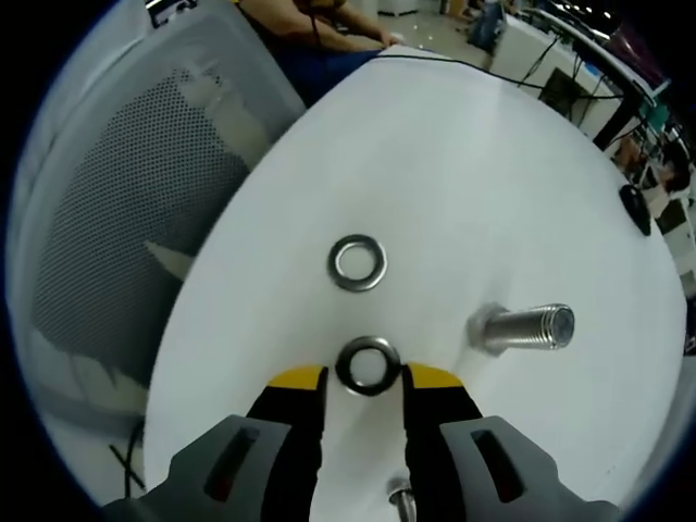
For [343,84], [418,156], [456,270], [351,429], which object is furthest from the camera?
[343,84]

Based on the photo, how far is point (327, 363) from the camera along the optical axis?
0.124 m

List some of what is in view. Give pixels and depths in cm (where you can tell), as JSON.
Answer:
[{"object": "dark washer", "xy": [368, 365], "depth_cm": 12.2}, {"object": "mesh chair", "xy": [141, 208]}]

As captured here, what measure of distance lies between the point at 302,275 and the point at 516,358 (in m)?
0.150

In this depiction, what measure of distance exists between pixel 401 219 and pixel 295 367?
11.4 centimetres

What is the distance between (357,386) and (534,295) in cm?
13.5

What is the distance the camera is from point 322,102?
19.0cm

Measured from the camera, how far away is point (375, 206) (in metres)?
0.150

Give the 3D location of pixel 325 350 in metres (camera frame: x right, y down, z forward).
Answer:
(-0.017, 0.049, 0.126)

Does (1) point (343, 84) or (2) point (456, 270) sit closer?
(2) point (456, 270)

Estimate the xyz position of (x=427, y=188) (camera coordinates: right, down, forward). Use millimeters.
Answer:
(51, -55, 153)

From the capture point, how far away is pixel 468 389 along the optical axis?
0.374 ft

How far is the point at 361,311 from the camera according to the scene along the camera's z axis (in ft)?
0.431

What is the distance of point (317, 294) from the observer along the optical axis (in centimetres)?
13.6

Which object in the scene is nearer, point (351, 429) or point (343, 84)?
point (351, 429)

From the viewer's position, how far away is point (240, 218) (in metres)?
0.155

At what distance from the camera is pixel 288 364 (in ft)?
0.407

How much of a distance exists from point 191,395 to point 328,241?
6.04 inches
